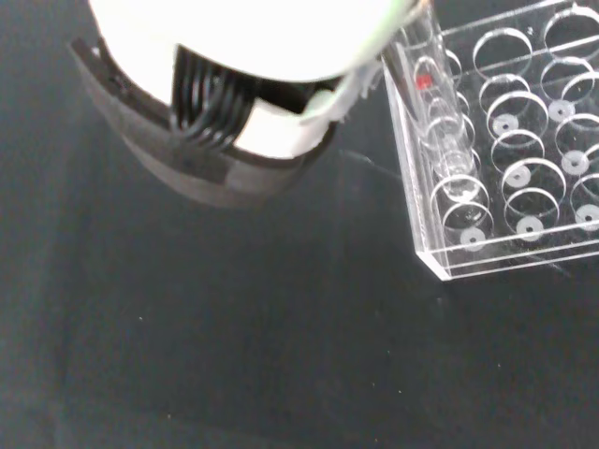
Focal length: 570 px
Operator: Quick one: depth of the spot at [474, 32] (centimetres)? Round it.
Robot: I'd estimate 28 cm.
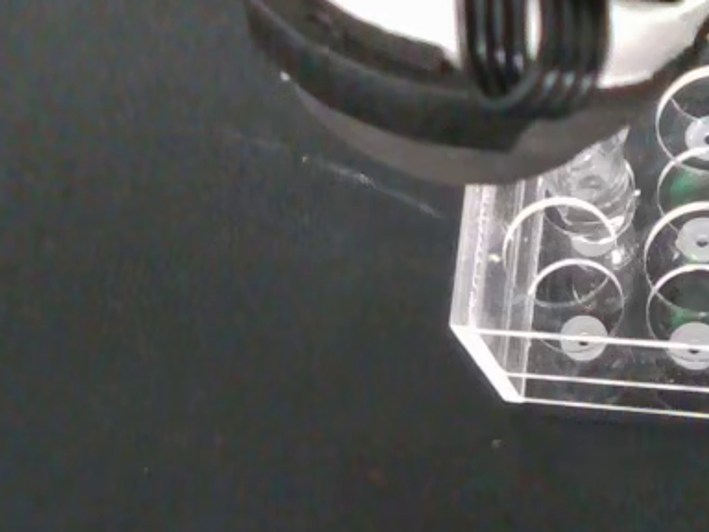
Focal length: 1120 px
Operator: Quick one: depth of the spot at [412, 512] (centimetres)? Round it.
Robot: I'd estimate 26 cm.
